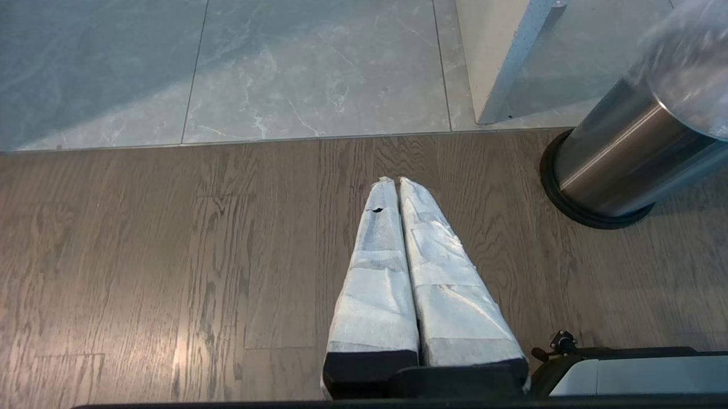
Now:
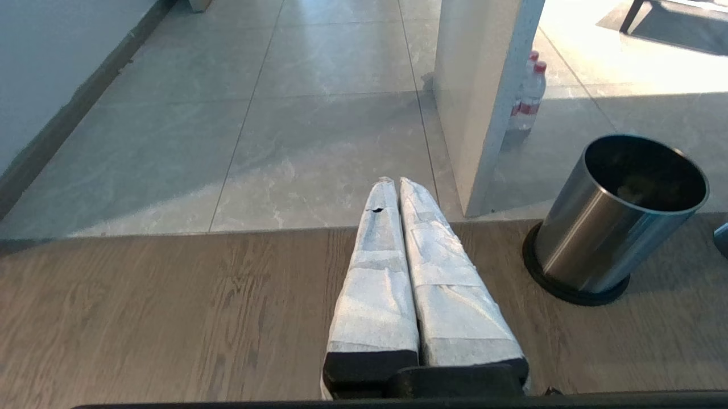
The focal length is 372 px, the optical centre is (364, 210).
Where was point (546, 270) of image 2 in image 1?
[563, 188]
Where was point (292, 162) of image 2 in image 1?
[273, 53]
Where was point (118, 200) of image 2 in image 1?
[69, 103]
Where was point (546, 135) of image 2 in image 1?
[584, 15]
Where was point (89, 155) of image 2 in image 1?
[21, 43]
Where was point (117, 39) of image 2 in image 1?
out of view
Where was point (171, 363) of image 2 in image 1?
[158, 292]
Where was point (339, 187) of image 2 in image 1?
[330, 85]
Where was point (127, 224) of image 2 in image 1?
[85, 135]
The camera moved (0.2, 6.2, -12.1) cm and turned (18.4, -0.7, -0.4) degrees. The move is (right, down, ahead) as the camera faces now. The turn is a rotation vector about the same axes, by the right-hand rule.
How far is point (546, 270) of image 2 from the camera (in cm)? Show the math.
In image 1: (563, 188)
Lens distortion: small
With the camera's turn undone = (563, 188) rotated by (-18.4, 0.7, 0.4) degrees = (576, 312)
Shift in y = 312 - 270 = 42 px
Pixels from centre = 312 - 210 = 102 px
Depth = (focal length * move down - pixels from centre * move ahead) / shift = (372 * 6.2 - 102 * (-12.1)) / 42 = (2306.4 - (-1234.2)) / 42 = 3540.6 / 42 = 84.3 cm
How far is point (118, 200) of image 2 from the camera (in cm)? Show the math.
In image 1: (69, 103)
Lens distortion: small
With the camera's turn undone = (69, 103) rotated by (-18.4, 0.7, 0.4) degrees = (88, 224)
Shift in x = 88 - 118 = -30 px
Pixels from centre = 88 - 364 = -276 px
Depth = (focal length * move right - pixels from centre * move ahead) / shift = (372 * 0.2 - (-276) * (-12.1)) / (-30) = (74.4 - 3339.6) / (-30) = -3265.2 / (-30) = 108.8 cm
